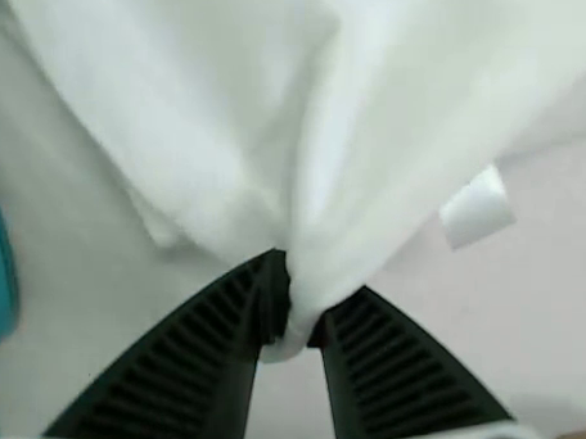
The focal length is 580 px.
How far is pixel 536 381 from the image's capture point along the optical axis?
17.0 cm

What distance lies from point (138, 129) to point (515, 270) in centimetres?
10.4

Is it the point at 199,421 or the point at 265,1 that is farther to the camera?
the point at 265,1

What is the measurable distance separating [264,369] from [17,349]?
7.2cm

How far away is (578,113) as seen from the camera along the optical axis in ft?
0.44

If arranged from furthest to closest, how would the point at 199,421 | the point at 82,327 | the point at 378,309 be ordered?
1. the point at 82,327
2. the point at 378,309
3. the point at 199,421

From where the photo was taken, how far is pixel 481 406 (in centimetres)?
8.9

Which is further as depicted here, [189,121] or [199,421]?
[189,121]

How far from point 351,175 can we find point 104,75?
0.06 metres

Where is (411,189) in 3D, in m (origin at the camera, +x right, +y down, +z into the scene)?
(0.027, -0.007, 0.129)

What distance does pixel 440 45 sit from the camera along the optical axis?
125 mm

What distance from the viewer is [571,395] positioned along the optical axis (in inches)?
6.76

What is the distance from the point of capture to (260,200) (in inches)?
5.51

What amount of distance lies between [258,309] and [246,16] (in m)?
0.06

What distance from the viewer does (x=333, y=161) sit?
13.1 centimetres

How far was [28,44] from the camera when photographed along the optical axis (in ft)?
0.45

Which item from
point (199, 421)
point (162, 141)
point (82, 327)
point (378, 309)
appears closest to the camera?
point (199, 421)

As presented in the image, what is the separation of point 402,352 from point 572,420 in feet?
0.35

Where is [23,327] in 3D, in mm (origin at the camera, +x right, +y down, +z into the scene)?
(-77, 31, 174)

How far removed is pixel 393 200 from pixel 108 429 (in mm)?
74

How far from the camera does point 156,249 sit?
0.16 metres

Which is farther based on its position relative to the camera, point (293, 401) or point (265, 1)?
point (293, 401)

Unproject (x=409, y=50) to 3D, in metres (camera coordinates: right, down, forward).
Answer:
(0.026, -0.038, 0.127)
